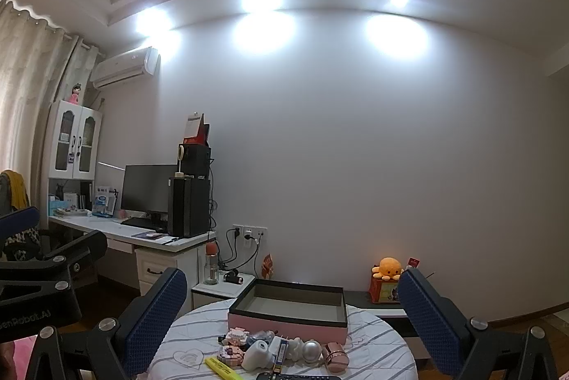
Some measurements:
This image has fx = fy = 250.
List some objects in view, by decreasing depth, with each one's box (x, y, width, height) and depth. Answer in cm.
- white air conditioner: [91, 46, 68, 44]; 170.3 cm
- black computer monitor: [121, 164, 56, 67]; 166.2 cm
- black computer tower: [167, 176, 43, 61]; 143.8 cm
- orange plush toy: [372, 257, 32, 24]; 140.4 cm
- pink and black box: [228, 279, 119, 66]; 67.7 cm

